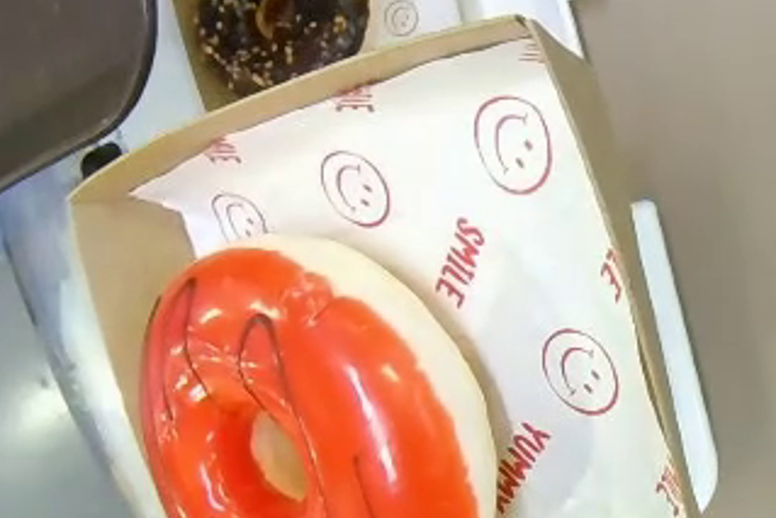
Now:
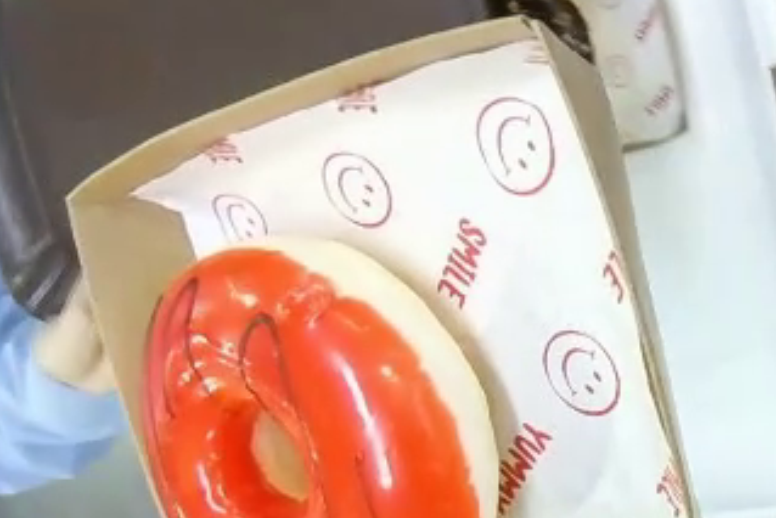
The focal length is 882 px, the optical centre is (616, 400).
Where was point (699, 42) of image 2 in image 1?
out of view
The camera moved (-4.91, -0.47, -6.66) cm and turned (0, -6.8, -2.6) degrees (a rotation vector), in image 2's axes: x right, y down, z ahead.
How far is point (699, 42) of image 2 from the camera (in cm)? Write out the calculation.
In image 1: out of view, so can't triangulate
Estimated depth ≈ 43.7 cm
